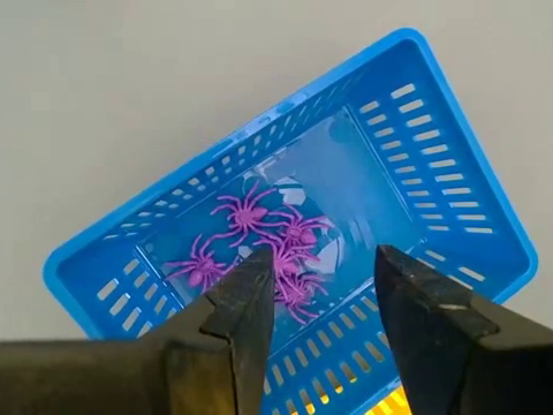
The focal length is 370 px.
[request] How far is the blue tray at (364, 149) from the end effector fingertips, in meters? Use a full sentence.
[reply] The blue tray at (364, 149) lies roughly 0.098 m from the fingertips.
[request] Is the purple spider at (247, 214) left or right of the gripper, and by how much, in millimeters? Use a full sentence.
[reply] In the left-right direction, the purple spider at (247, 214) is displaced from the claw by 29 mm left.
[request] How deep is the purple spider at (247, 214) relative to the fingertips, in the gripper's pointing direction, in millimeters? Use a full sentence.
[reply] The forward offset of the purple spider at (247, 214) from the gripper's fingertips along the gripper's pointing direction is 71 mm.
